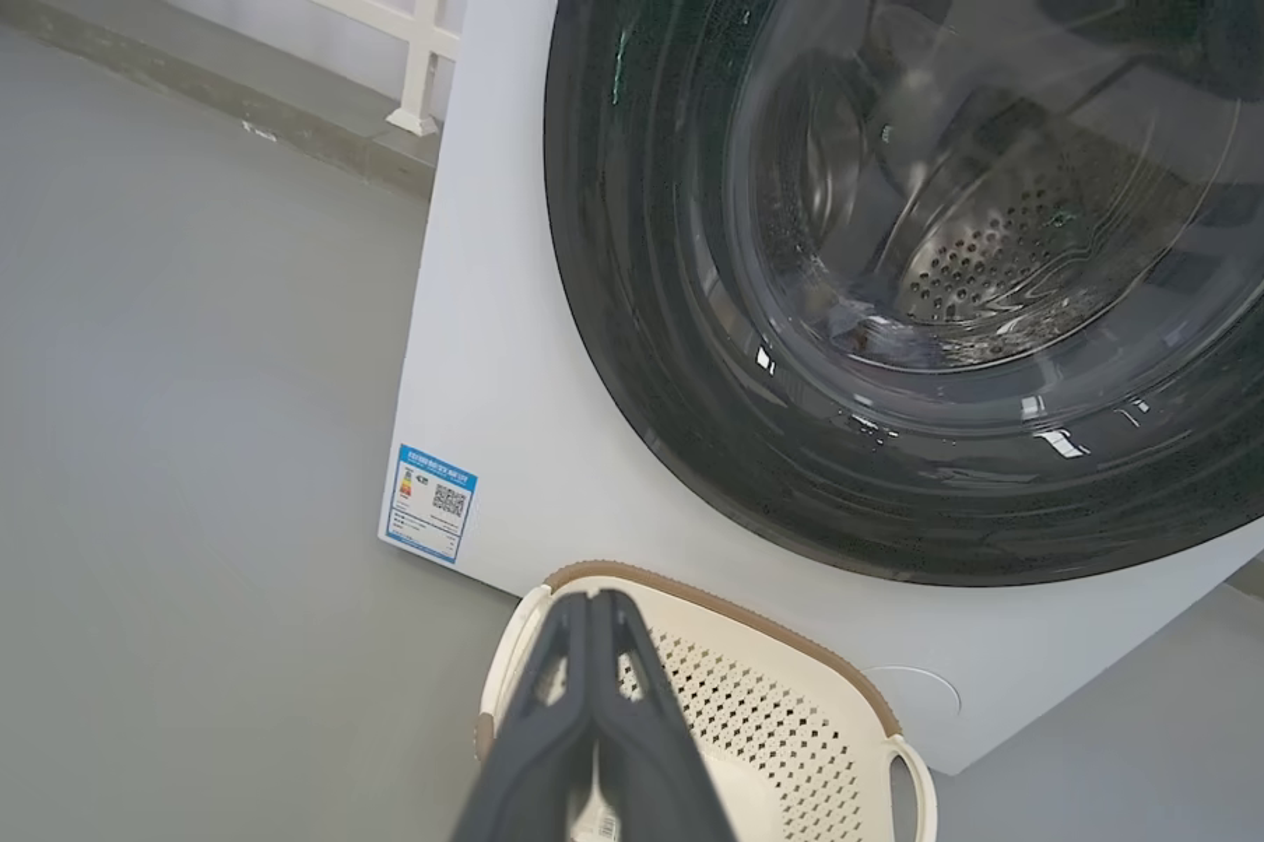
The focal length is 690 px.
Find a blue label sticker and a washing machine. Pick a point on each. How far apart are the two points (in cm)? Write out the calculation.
Blue label sticker: at (431, 494), depth ~ 54.3 cm
Washing machine: at (947, 298), depth ~ 40.4 cm
Offset across the image ~ 36.2 cm
Depth offset = 54.3 - 40.4 = 13.9 cm
Distance = sqrt(offset across the image**2 + depth offset**2) = sqrt(36.2**2 + 13.9**2) = 38.8 cm
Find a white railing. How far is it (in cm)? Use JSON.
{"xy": [431, 37], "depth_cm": 94.4}
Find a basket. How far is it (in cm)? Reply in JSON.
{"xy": [786, 711], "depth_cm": 53.7}
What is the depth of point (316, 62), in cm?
108.0
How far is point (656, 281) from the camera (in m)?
0.379
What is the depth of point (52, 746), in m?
0.419
